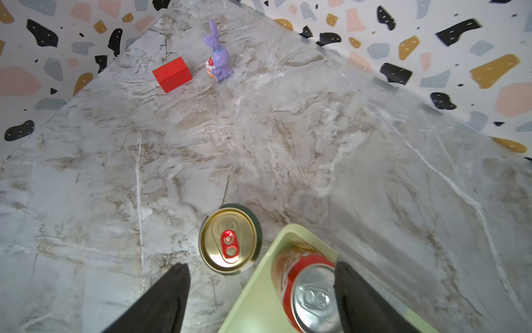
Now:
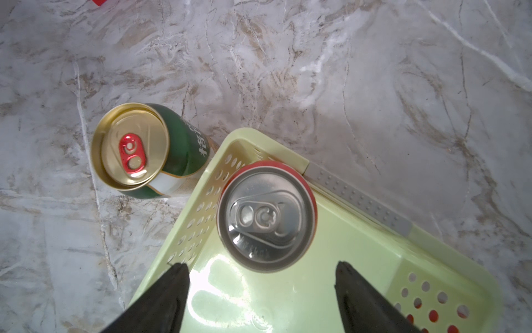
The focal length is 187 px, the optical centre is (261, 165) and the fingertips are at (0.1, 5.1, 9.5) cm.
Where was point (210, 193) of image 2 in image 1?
[266, 270]
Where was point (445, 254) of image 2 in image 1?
[423, 327]
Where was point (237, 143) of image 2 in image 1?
[288, 235]
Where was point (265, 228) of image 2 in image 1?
[321, 307]
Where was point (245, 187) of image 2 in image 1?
[306, 276]
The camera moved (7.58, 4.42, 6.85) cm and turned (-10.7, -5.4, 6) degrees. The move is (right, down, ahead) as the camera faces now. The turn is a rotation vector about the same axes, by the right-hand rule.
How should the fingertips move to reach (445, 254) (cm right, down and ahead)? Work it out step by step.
In image 1: (423, 327)
Lens distortion: small, but non-square pixels can throw off triangulation
Depth ≈ 12.4 cm
Right of the camera ≈ 12.2 cm
Down from the camera ≈ 5.5 cm
Offset = (right, down, depth) − fingertips = (12.2, 5.5, 12.4) − (0.1, 5.1, 9.5) = (12.1, 0.4, 2.9) cm
Between the fingers? no
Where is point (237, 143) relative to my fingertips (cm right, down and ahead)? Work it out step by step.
In image 1: (288, 235)
Lens distortion: small
With the camera's turn undone = (288, 235) rotated by (10.7, 5.4, -6) degrees = (310, 194)
Shift in x = 310 − 237 = 73 px
Pixels from centre = 310 − 261 = 49 px
Depth = (focal length × move right − pixels from centre × move ahead) / shift = (187 × 7.58 − 49 × 6.85) / 73 = (1417.46 − 335.65) / 73 = 1081.81 / 73 = 14.8 cm
Right of the camera ≈ -2.0 cm
Down from the camera ≈ -1.6 cm
Offset = (right, down, depth) − fingertips = (-2.0, -1.6, 14.8) − (0.1, 5.1, 9.5) = (-2.1, -6.7, 5.3) cm
Between the fingers? no
